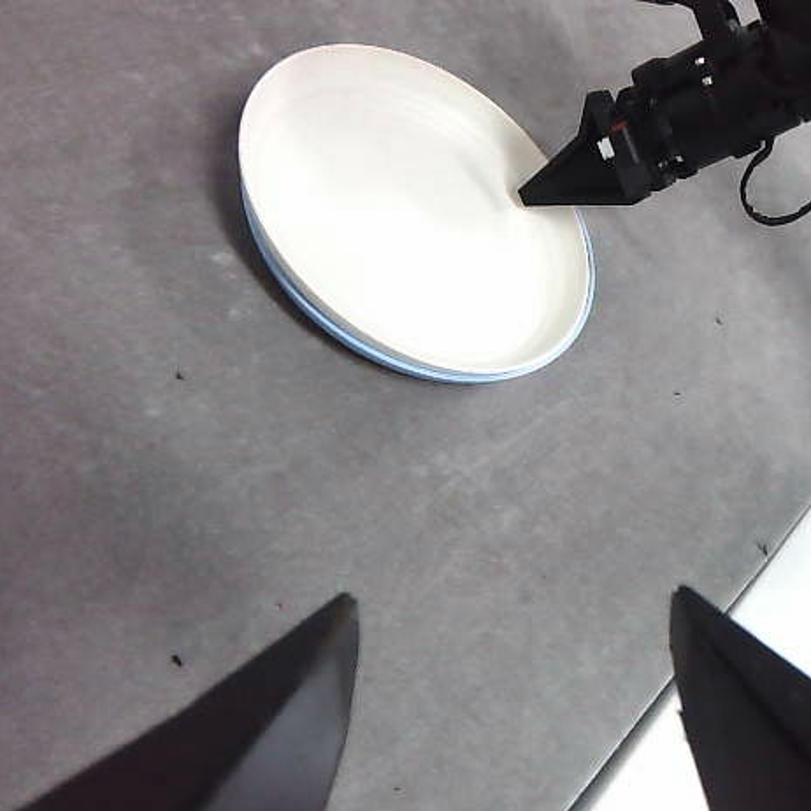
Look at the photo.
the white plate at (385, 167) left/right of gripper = Left
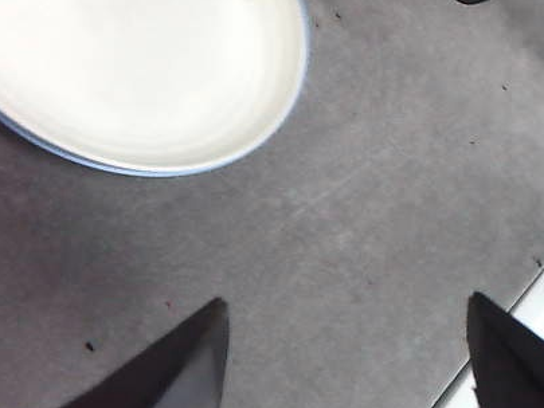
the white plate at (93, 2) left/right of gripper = Left
